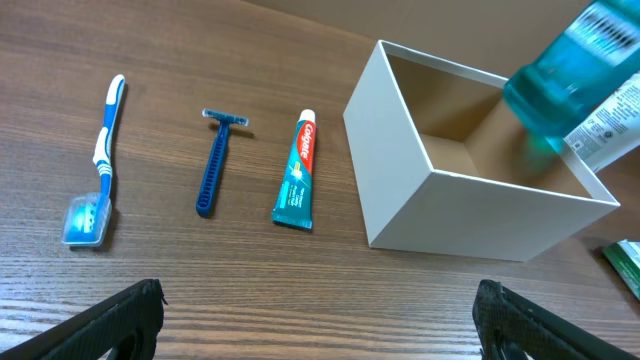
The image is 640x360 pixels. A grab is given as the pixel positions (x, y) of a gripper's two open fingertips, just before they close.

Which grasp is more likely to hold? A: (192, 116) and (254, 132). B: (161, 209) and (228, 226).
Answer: A

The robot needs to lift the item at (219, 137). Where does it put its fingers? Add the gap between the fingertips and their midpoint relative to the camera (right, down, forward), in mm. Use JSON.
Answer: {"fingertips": [[195, 160], [233, 167]], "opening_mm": 33, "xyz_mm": [-94, -15, 289]}

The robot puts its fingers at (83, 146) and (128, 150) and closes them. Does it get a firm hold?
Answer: Yes

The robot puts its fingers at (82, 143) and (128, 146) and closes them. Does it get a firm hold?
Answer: Yes

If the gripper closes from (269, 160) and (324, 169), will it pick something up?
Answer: Yes

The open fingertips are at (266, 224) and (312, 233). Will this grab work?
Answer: No

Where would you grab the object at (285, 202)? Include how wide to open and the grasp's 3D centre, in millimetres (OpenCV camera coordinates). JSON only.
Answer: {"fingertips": [[275, 159], [319, 169]], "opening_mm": 44, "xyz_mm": [-23, -16, 317]}

